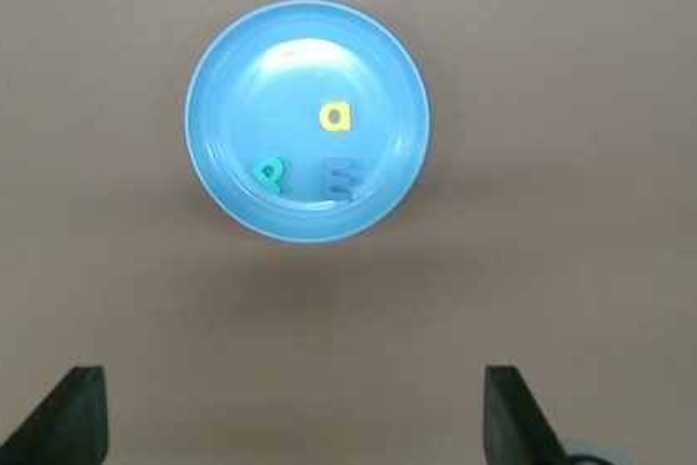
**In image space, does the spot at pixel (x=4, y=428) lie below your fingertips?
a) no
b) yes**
b

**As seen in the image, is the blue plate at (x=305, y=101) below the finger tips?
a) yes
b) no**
b

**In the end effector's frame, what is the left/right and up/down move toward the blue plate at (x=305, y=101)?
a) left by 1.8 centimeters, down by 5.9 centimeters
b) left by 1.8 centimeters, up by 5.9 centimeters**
b

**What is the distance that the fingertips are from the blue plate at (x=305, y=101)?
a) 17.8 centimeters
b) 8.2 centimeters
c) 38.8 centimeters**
c

